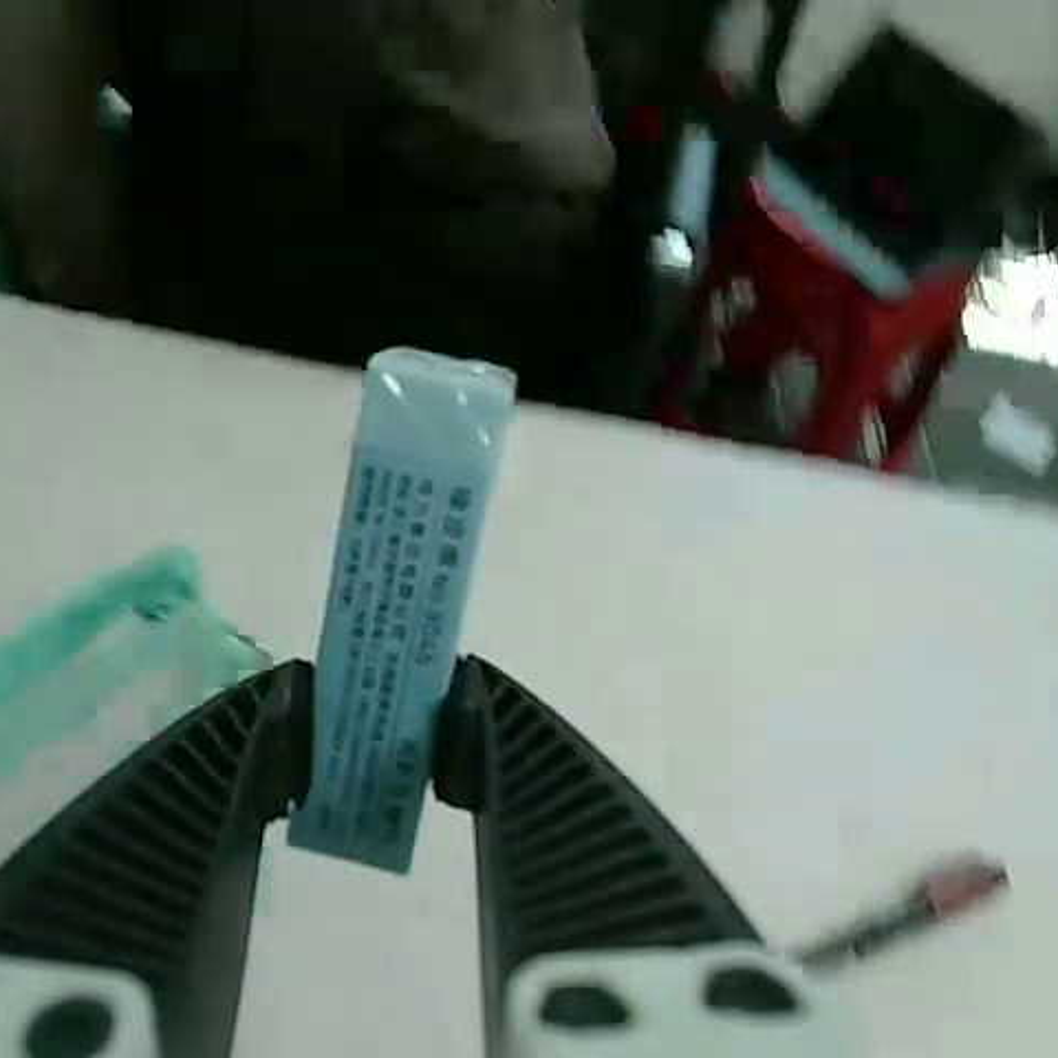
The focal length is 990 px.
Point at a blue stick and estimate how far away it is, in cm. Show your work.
Pixel: (422, 530)
Edges: (333, 856), (447, 358)
Size in pixels = √((447 - 333)² + (856 - 358)²) = 511 px
Actual size ≈ 7.0 cm
Distance from the camera = focal length · actual size / size in pixels = 990 · 7.0 / 511 = 13.6 cm
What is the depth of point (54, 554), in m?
0.471
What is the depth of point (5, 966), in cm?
7.7
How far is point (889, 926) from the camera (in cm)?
40.6
